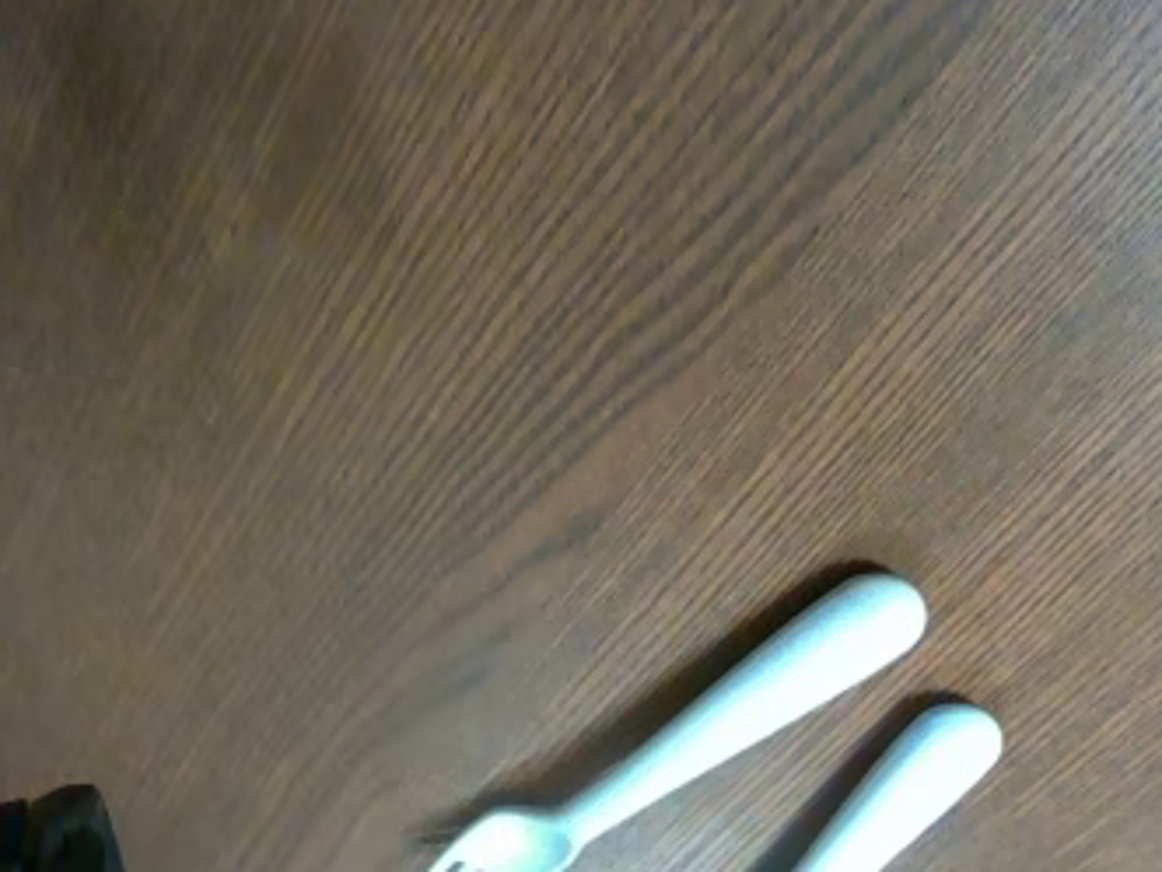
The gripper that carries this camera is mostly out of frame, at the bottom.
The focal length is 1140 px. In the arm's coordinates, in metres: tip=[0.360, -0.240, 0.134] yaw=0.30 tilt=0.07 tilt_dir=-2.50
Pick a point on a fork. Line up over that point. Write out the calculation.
Fork: pixel (855, 632)
Going straight down, the gripper lands at: (718, 298)
Error right in the picture ≈ 0.031 m
Error up in the picture ≈ -0.072 m
Picture right, in the arm's axes = (cos(yaw), sin(yaw)) = (cos(0.30), sin(0.30)) = (0.955, 0.296)
Picture up, in the arm's axes = (-sin(yaw), cos(yaw)) = (-0.296, 0.955)
Move = error right · picture right + error up · picture up = 0.031 · (0.955, 0.296) + (-0.072) · (-0.296, 0.955) = (0.051, -0.060) m
New position = tip + move = (0.360, -0.240) + (0.051, -0.060) = (0.411, -0.300) m
Length of the move = √(0.051² + (-0.060)²) = 0.079 m
Already lined up (within 0.02 m)? 0.079 ≥ 0.02, so no
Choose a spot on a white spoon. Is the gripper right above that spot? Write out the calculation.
White spoon: pixel (915, 793)
Going straight down, the gripper lands at: (718, 298)
Error right in the picture ≈ 0.048 m
Error up in the picture ≈ -0.119 m
Picture right, in the arm's axes = (cos(yaw), sin(yaw)) = (cos(0.30), sin(0.30)) = (0.955, 0.296)
Picture up, in the arm's axes = (-sin(yaw), cos(yaw)) = (-0.296, 0.955)
Move = error right · picture right + error up · picture up = 0.048 · (0.955, 0.296) + (-0.119) · (-0.296, 0.955) = (0.081, -0.099) m
New position = tip + move = (0.360, -0.240) + (0.081, -0.099) = (0.441, -0.339) m
Length of the move = √(0.081² + (-0.099)²) = 0.128 m
Lined up (within 0.02 m)? 0.128 ≥ 0.02, so no
